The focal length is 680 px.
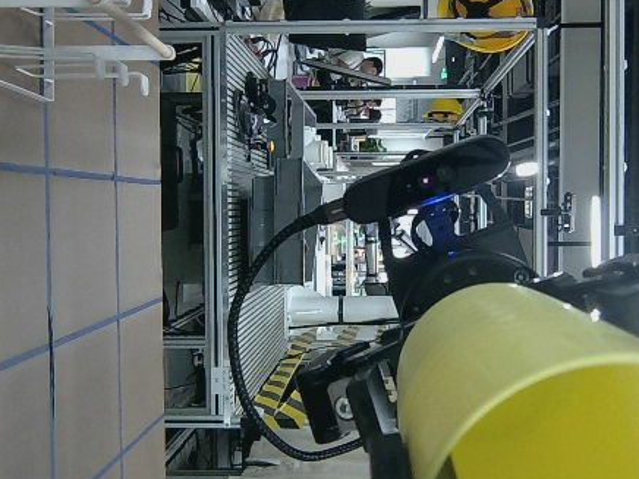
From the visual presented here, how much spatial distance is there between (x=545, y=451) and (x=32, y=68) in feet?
2.90

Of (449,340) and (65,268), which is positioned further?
(65,268)

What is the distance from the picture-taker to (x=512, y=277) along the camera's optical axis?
30.6 cm

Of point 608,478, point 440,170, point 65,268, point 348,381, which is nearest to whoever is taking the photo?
point 608,478

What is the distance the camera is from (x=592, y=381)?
18.0 cm

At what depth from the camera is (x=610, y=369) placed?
175 millimetres

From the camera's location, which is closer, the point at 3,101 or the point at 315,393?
the point at 315,393

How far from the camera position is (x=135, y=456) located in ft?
4.20

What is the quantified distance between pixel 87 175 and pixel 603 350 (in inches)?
40.57

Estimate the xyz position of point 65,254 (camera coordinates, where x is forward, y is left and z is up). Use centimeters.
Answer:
(99.8, 36.5, -2.1)

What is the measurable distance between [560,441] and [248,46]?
6.976 feet

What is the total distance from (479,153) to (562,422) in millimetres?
167

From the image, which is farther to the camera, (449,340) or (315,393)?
(315,393)

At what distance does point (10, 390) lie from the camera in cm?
86.2

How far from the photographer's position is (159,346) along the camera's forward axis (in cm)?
140.8

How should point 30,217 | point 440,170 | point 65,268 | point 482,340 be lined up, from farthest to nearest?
1. point 65,268
2. point 30,217
3. point 440,170
4. point 482,340

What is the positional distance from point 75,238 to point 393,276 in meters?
0.80

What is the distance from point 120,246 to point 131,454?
384mm

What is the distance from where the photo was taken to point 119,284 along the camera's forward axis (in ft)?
3.93

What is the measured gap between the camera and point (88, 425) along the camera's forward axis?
1.09 m

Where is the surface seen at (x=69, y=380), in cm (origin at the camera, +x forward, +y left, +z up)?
(102.1, 36.6, -20.7)

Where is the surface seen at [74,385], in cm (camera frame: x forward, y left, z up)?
(103.2, 36.4, -21.8)

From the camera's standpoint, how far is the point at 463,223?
34.8cm
